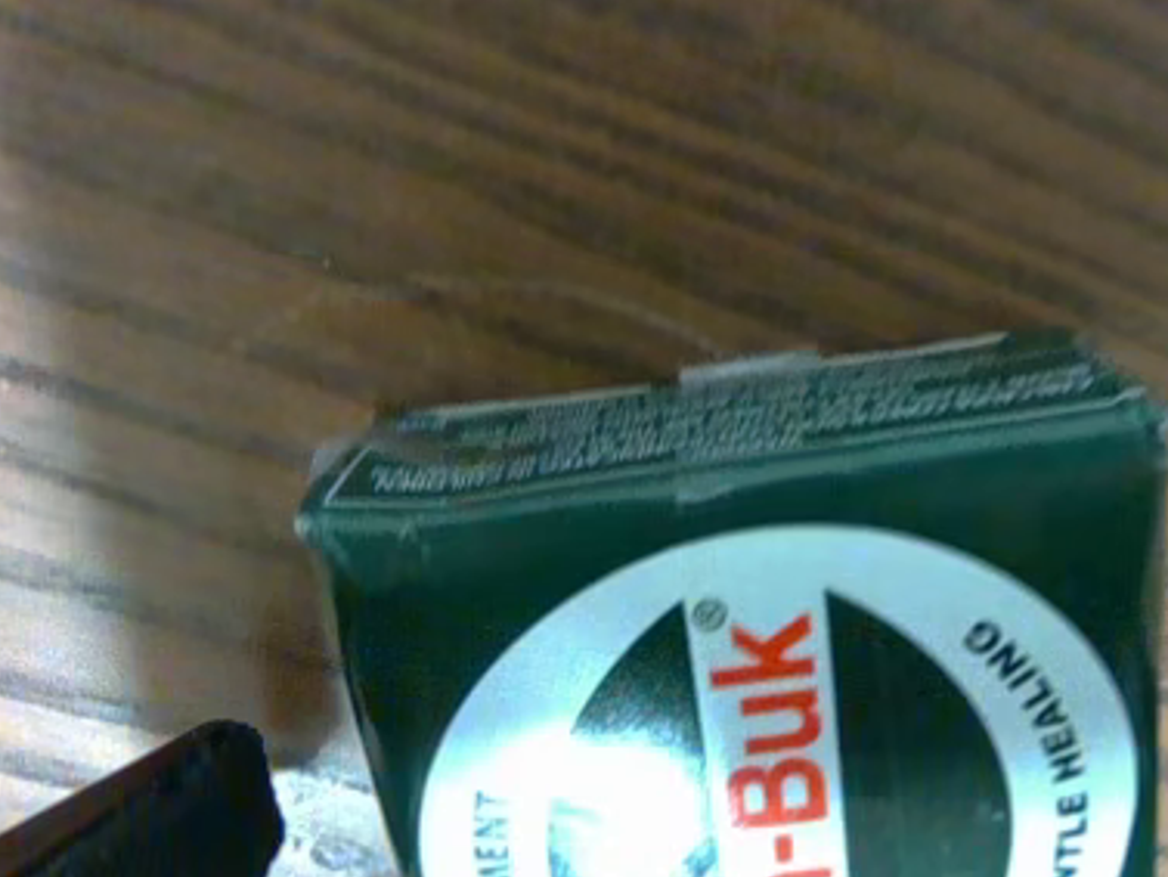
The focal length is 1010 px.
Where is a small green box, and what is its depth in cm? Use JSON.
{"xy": [751, 599], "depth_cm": 7.1}
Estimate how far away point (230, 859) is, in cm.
8.8
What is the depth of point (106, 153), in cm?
8.1
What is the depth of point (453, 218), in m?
0.09
